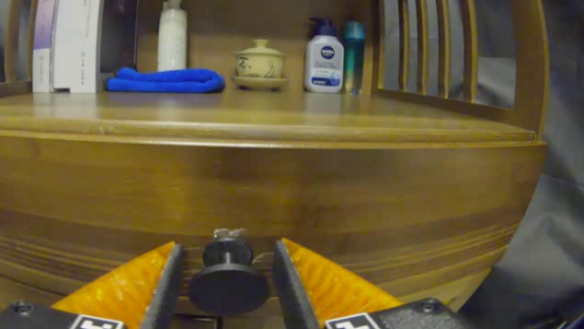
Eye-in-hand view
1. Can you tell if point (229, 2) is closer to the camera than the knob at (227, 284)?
nope
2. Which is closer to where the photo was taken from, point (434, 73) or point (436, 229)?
point (436, 229)
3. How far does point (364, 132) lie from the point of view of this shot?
0.16 m
